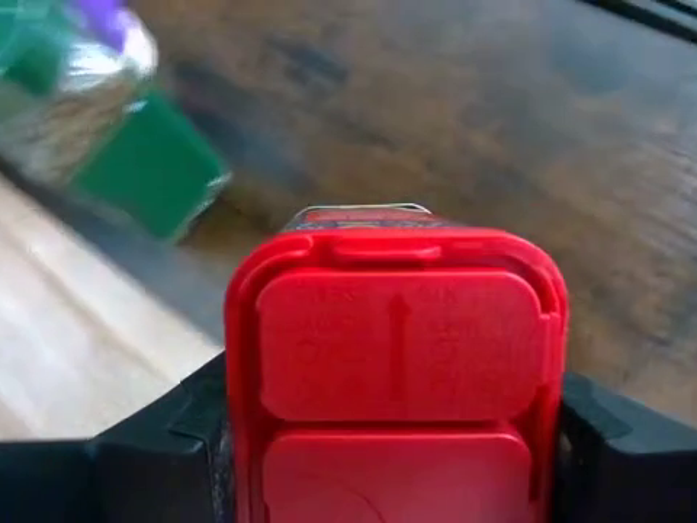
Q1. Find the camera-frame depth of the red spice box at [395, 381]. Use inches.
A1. Close to 2.6 in.

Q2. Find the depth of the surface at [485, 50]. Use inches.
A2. Close to 8.0 in.

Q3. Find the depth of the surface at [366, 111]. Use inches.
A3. Close to 8.1 in.

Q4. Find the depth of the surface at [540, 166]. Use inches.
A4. Close to 7.4 in.

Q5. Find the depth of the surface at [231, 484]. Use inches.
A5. Close to 2.6 in.

